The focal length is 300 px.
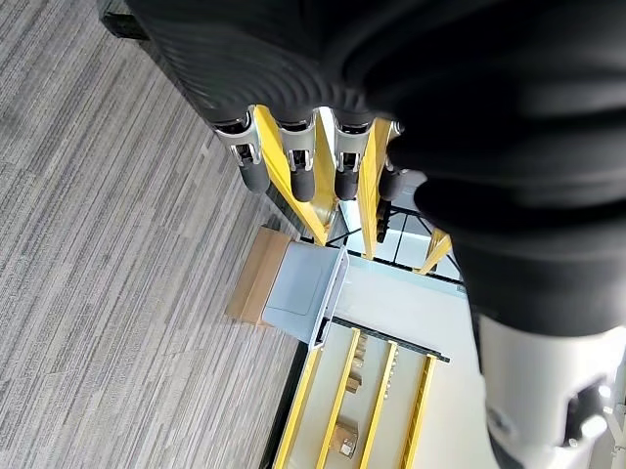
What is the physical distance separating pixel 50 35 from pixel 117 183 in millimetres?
282

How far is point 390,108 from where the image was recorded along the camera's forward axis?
62mm

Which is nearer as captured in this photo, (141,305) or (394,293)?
(141,305)

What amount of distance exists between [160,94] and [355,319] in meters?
2.146

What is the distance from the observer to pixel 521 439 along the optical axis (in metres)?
0.074

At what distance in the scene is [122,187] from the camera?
71.3 centimetres

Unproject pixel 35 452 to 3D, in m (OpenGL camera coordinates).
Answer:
(-0.635, -0.450, -0.673)

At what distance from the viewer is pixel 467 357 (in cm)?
241.1

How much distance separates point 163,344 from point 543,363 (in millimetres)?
1109

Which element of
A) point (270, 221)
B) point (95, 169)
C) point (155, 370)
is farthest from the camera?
point (270, 221)

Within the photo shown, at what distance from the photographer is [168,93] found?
76.0cm

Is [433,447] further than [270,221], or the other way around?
[433,447]

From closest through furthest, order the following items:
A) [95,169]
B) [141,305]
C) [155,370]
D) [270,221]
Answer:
[95,169], [141,305], [155,370], [270,221]

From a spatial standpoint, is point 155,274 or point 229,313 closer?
point 155,274

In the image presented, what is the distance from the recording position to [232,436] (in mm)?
1743

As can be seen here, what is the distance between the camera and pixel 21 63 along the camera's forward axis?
1.598 feet

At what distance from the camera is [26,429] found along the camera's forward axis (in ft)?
2.110

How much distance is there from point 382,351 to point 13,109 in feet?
8.084

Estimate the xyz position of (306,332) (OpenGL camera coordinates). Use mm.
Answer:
(-54, -331, -1252)

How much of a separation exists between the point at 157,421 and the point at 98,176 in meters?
0.862

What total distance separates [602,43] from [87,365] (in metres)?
0.982

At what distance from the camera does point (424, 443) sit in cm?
233.1

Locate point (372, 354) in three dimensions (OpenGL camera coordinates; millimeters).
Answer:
(425, -831, -2488)
